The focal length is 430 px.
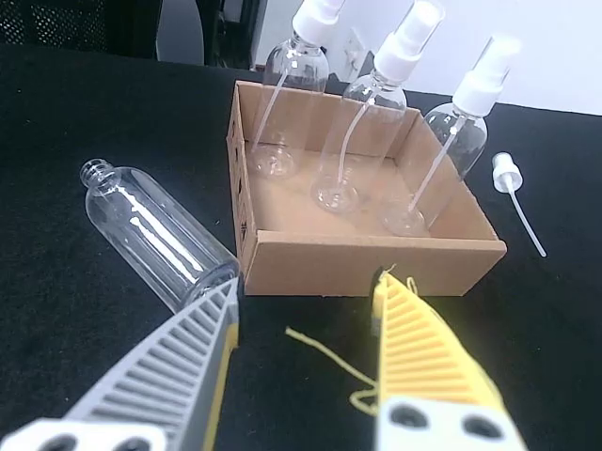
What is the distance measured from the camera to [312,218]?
309mm

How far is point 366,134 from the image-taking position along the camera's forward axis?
0.917 feet

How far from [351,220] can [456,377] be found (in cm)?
23.1

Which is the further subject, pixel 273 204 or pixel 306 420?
pixel 273 204

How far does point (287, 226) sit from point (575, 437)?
8.29 inches

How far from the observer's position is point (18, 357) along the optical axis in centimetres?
20.0

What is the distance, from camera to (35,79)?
13.48 inches

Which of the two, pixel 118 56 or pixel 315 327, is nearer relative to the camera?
pixel 315 327

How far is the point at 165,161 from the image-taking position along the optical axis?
314 millimetres

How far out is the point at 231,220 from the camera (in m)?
0.29

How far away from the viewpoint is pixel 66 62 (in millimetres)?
368

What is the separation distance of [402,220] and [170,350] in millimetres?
256

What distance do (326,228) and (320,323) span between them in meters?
0.08

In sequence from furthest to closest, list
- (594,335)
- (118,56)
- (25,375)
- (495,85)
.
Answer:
(118,56) → (594,335) → (495,85) → (25,375)

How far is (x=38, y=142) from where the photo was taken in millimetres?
297

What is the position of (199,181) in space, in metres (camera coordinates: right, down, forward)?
(-0.065, -0.027, 0.309)

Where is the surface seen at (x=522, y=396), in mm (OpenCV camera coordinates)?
(137, 104, 252)

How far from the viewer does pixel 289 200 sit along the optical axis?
31.6cm

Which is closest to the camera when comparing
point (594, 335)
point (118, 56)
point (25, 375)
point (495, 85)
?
point (25, 375)

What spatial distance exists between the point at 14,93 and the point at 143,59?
11.6 cm

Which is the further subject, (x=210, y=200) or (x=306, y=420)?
(x=210, y=200)

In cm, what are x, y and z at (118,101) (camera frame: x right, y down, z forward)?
(-13.9, -9.5, 34.8)

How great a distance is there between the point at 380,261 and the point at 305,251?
0.155ft
